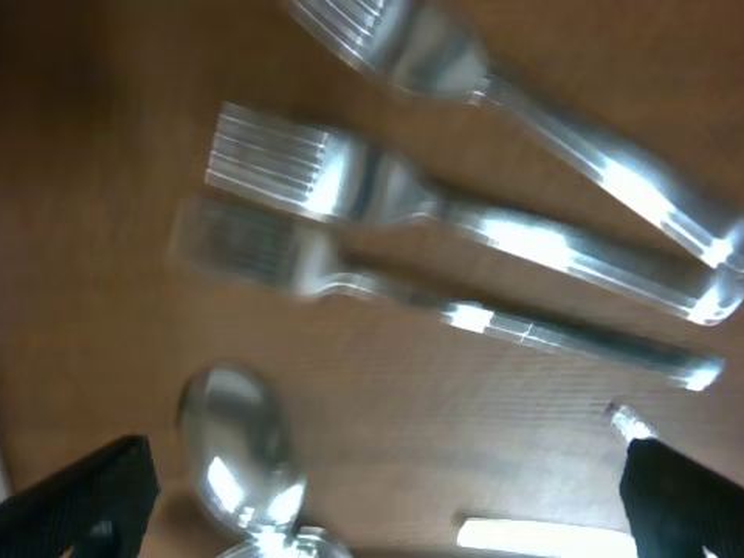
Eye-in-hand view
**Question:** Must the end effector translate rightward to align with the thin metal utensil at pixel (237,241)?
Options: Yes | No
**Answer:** No

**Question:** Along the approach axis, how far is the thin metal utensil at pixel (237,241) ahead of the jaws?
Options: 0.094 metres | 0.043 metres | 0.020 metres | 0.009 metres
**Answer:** 0.094 metres

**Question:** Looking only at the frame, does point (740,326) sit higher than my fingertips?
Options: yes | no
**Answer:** yes

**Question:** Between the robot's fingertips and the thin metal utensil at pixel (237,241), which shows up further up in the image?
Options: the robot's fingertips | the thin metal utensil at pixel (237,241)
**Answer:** the thin metal utensil at pixel (237,241)

